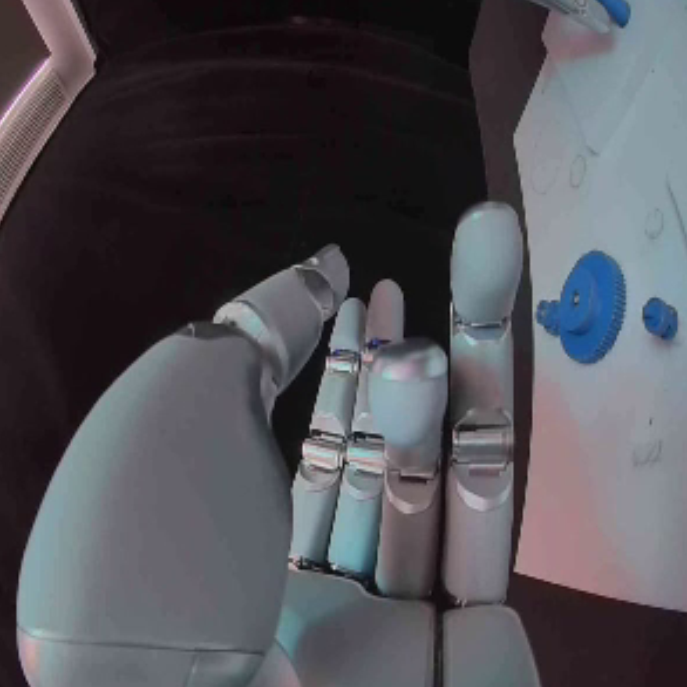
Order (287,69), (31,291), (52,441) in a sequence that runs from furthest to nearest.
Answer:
(287,69)
(31,291)
(52,441)

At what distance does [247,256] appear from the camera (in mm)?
586

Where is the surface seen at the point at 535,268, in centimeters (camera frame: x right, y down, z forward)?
(18.9, -6.0, 28.3)

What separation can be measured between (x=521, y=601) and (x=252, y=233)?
0.616m

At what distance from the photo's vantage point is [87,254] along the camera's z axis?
0.590 metres

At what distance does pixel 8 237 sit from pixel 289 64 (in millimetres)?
998

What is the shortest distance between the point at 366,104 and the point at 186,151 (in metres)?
0.465

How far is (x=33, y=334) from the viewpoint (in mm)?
514

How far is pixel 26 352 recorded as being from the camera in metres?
0.497

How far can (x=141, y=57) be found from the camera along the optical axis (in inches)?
35.28

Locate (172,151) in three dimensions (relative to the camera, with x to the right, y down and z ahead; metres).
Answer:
(-0.424, -0.421, 0.691)

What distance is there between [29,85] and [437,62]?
148.4 cm

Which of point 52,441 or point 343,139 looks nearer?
point 52,441

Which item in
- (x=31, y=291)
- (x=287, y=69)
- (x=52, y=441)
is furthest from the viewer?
(x=287, y=69)

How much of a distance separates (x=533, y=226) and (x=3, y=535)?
103.6 cm

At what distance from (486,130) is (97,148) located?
103.9 cm

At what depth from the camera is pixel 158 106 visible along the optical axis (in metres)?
0.765

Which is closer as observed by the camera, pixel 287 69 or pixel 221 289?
pixel 221 289

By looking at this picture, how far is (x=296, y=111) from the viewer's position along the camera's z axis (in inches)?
28.21

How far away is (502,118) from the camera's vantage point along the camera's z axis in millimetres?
379

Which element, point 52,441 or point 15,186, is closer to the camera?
point 52,441

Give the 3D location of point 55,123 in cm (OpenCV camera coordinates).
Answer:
(-108.5, -76.9, 79.4)

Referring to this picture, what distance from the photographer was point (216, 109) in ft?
2.413
